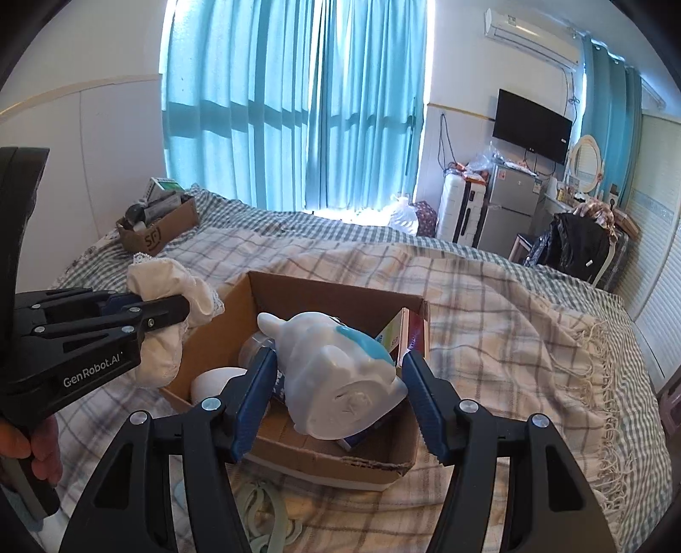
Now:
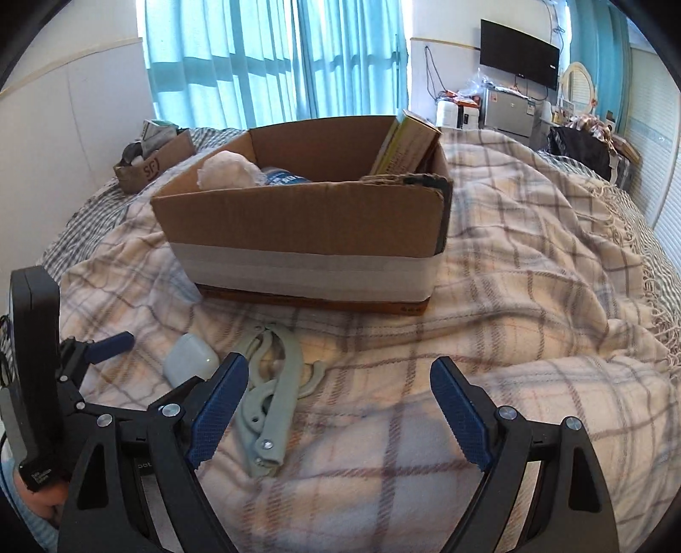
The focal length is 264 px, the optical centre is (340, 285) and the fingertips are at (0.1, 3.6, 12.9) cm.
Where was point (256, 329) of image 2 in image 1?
[251, 485]
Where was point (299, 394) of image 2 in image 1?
[285, 543]
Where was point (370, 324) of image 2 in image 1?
[340, 497]
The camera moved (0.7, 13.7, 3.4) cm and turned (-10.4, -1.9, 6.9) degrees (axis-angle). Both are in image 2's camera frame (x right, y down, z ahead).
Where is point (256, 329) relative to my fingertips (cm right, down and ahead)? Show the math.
Match in image 1: (251, 485)
Lens distortion: too large to triangulate
Depth: about 20.1 cm
Right of the camera: about -6.7 cm
Down from the camera: about 3.5 cm
From the fingertips = (right, down, depth) - fingertips = (-6.7, 3.5, 20.1) - (0.1, 3.6, 12.9) = (-6.8, -0.1, 7.2) cm
If I closed now, would that point be between the fingertips? no
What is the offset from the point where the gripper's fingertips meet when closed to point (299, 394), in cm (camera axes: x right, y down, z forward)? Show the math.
Match in image 1: (285, 543)
Lens distortion: too large to triangulate
Depth: about 14.7 cm
Right of the camera: about -2.5 cm
Down from the camera: about 6.5 cm
From the fingertips = (right, down, depth) - fingertips = (-2.5, 6.5, 14.7) - (0.1, 3.6, 12.9) = (-2.6, 2.9, 1.8) cm
If I closed now, would that point be between the fingertips? no
